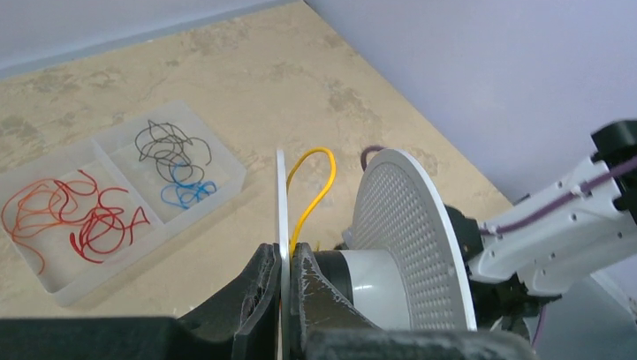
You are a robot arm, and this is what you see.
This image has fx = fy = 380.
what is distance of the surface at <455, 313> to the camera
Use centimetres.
The camera depth at the surface at <455, 313> is 13.7 cm.
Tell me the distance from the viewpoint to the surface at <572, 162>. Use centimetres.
The surface at <572, 162> lies at roughly 72.1 cm from the camera.
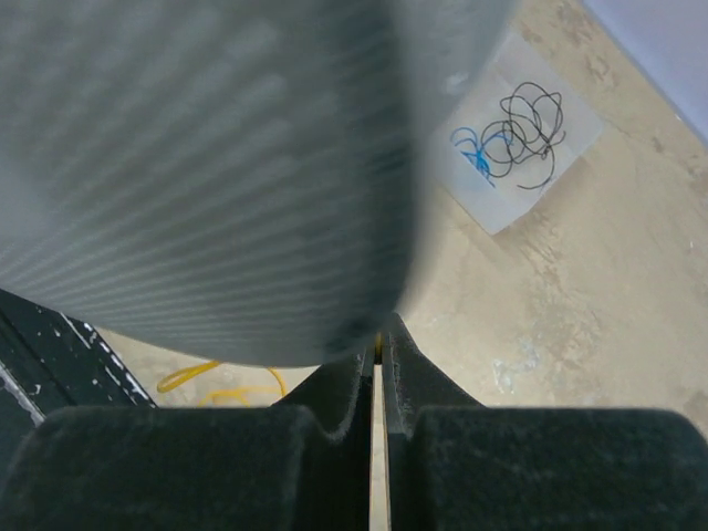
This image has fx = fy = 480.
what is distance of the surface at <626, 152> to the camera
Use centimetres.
The camera depth at the surface at <626, 152> is 57.8 cm.
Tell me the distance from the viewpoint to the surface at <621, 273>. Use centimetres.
The surface at <621, 273> lies at roughly 52.1 cm from the camera.
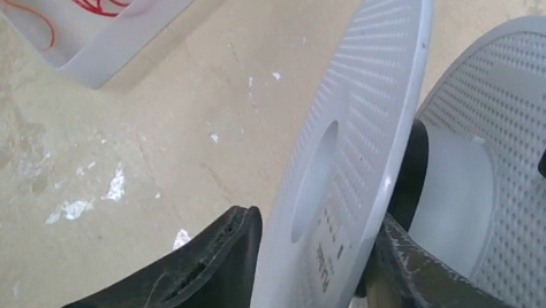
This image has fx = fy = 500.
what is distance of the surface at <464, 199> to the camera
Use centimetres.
The camera depth at the surface at <464, 199> is 17.0 cm.
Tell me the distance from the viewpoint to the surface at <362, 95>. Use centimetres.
The surface at <362, 95> lies at roughly 15.2 cm from the camera.
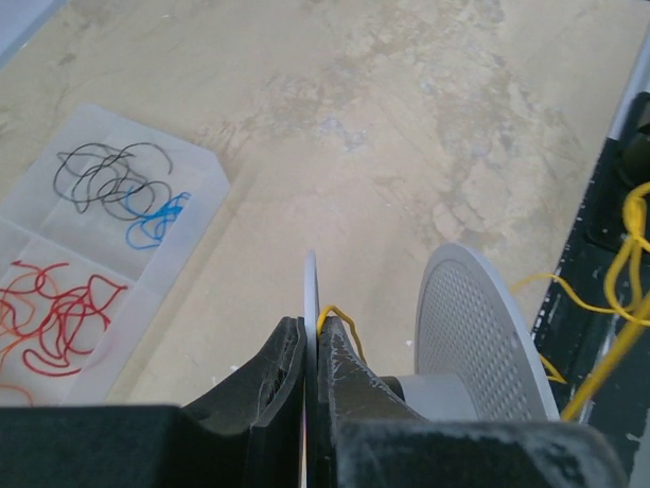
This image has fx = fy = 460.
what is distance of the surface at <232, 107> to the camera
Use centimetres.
The camera depth at the surface at <232, 107> is 54.0 cm.
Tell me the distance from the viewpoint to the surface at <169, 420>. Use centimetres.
The surface at <169, 420> lies at roughly 3.5 cm from the camera.
